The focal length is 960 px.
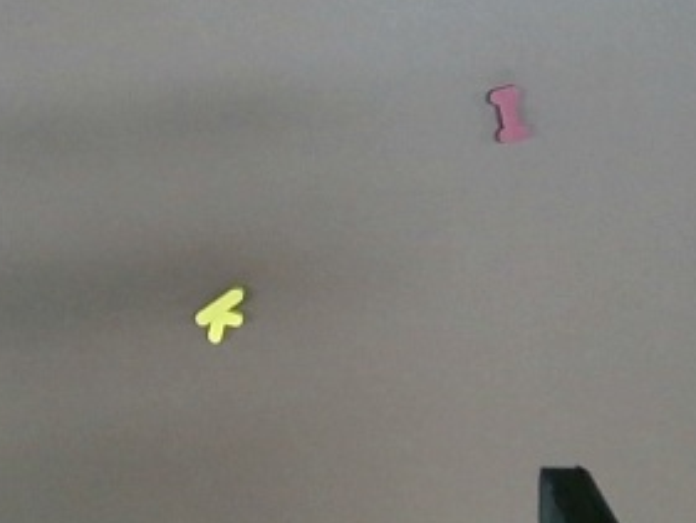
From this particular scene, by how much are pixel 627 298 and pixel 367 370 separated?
0.535 ft

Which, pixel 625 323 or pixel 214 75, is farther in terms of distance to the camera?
pixel 625 323

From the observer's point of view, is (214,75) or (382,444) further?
(382,444)

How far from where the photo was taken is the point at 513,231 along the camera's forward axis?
0.578 m

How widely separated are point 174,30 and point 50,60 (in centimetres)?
7.6

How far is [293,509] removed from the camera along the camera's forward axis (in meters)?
0.628

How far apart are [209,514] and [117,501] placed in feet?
0.192

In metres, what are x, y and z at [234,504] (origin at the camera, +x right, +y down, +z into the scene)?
(-0.072, 0.151, 0.627)

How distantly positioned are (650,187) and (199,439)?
1.036 ft

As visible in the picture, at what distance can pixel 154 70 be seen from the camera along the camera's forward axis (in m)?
0.553

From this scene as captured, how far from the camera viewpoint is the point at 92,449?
61.8 centimetres

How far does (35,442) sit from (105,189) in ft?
0.558

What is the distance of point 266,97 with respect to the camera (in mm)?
557

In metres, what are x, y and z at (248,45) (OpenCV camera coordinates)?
(-0.058, -0.126, 0.549)

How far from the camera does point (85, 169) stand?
22.40 inches

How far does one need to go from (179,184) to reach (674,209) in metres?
0.295

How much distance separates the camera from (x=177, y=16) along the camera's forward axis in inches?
21.42

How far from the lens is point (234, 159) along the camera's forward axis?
0.567 metres

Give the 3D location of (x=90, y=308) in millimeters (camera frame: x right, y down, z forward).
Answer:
(-158, 28, 593)

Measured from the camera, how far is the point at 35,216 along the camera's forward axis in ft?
1.893

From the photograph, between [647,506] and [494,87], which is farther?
[647,506]
